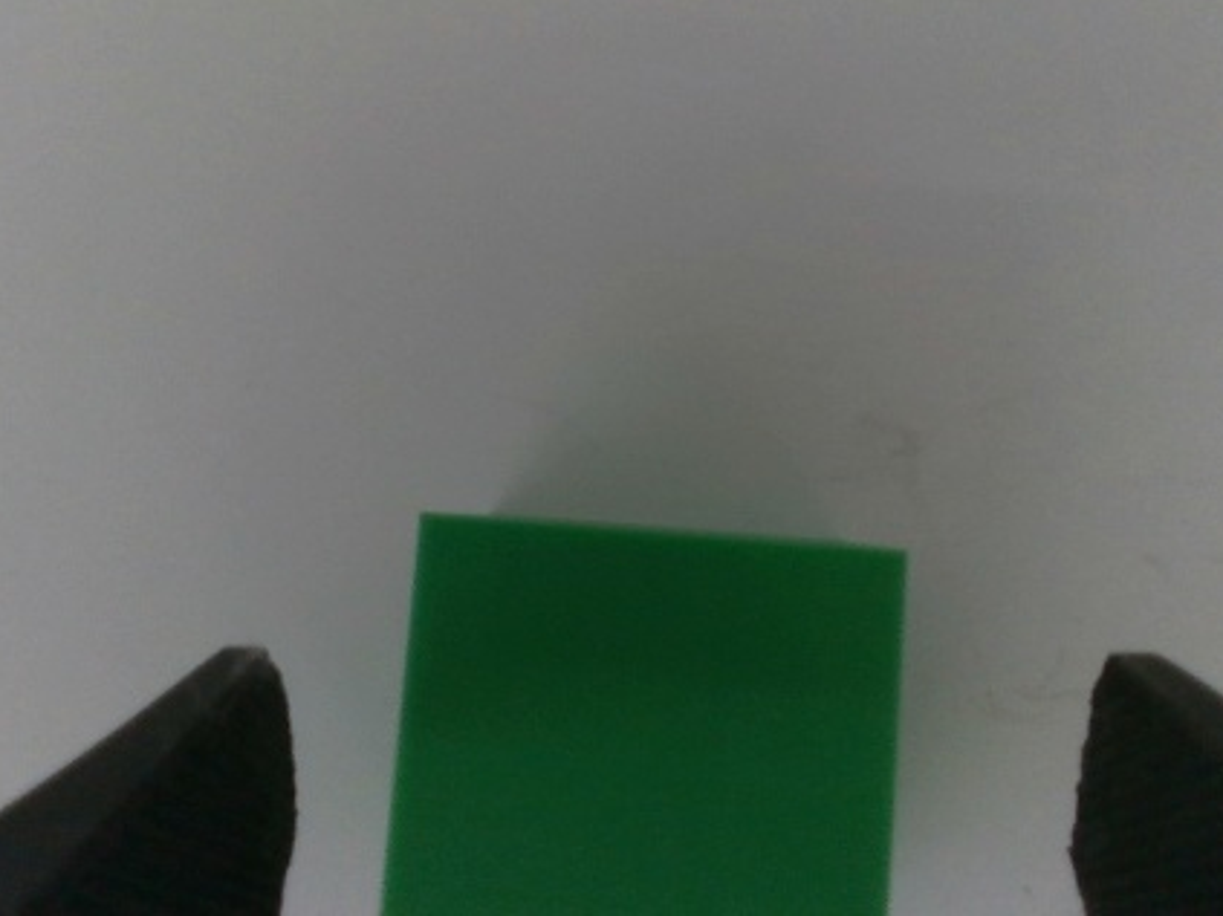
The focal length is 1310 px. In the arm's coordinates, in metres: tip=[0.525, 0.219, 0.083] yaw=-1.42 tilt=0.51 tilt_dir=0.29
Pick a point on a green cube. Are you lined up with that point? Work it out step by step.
Green cube: pixel (654, 715)
Going straight down, the gripper lands at: (693, 718)
Offset right in the image ≈ -0.004 m
Offset up in the image ≈ 0.001 m
Image right, in the arm's axes = (cos(yaw), sin(yaw)) = (cos(-1.42), sin(-1.42)) = (0.150, -0.989)
Image up, in the arm's axes = (-sin(yaw), cos(yaw)) = (0.989, 0.150)
Move = offset right × image right + offset up × image up = -0.004 × (0.150, -0.989) + 0.001 × (0.989, 0.150) = (0.000, 0.004) m
New position = tip + move = (0.525, 0.219) + (0.000, 0.004) = (0.525, 0.223) m
Distance to move = √(0.000² + 0.004²) = 0.004 m
Lined up (within 0.02 m)? 0.004 < 0.02, so yes
